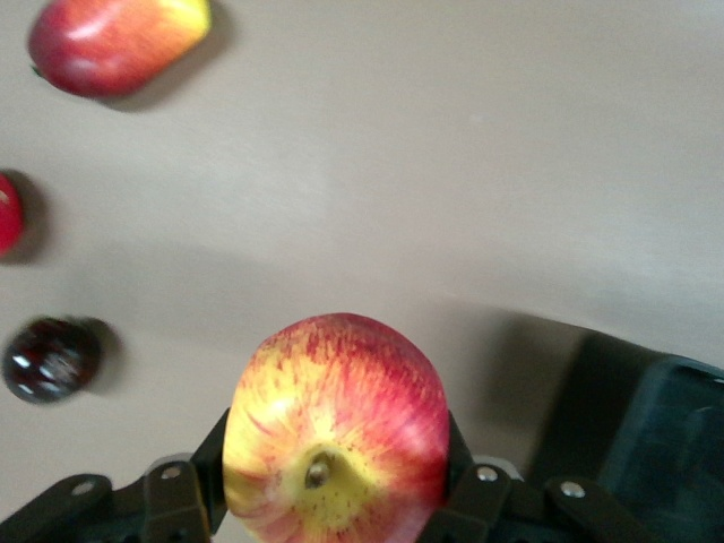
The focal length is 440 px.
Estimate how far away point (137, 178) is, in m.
0.33
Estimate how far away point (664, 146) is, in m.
0.30
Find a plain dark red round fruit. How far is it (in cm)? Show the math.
Position in the image: (51, 359)
Edge pixels: (52, 318), (52, 401)
Size in pixels = 401 - 318 = 83 px
True size ≈ 5.8 cm
Depth = focal length × true size / size in pixels = 440 × 5.8 / 83 = 30.7 cm
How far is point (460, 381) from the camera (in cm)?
32.7
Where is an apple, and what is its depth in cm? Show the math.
Position in the image: (337, 434)
Edge pixels: (226, 428), (448, 428)
Size in pixels = 448 - 226 = 222 px
True size ≈ 6.2 cm
Depth = focal length × true size / size in pixels = 440 × 6.2 / 222 = 12.3 cm
